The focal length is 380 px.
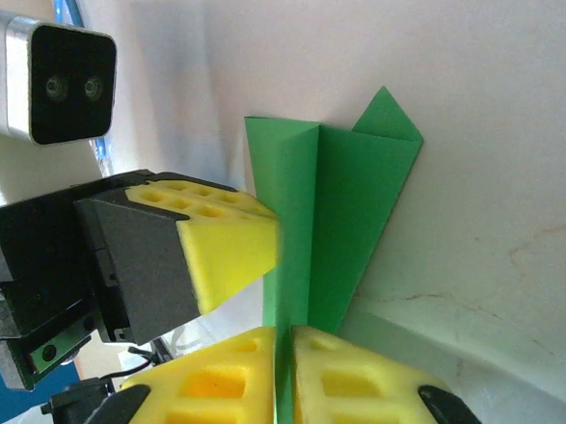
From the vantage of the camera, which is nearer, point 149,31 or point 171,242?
point 171,242

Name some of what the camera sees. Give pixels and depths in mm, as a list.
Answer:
- paper (334,209): 115 mm

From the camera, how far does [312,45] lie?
108 millimetres

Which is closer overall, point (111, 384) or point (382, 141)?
point (382, 141)

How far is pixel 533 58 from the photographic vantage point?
63 millimetres

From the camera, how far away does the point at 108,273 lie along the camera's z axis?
0.144 meters

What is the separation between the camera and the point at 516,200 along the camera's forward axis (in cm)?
7.2

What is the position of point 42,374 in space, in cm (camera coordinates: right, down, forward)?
(-8.8, 6.0, 13.7)

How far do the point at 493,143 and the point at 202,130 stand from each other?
151 mm

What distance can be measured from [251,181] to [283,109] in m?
0.044

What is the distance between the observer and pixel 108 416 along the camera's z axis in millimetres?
56

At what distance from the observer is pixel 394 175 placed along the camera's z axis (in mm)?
94

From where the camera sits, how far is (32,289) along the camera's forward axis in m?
0.128

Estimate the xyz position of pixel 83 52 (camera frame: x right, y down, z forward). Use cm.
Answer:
(-7.7, -6.2, 14.3)

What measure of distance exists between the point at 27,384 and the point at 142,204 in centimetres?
7.4

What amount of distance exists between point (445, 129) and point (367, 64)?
0.027 metres

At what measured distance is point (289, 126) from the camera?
0.125 metres

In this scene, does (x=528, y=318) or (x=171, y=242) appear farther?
(x=171, y=242)
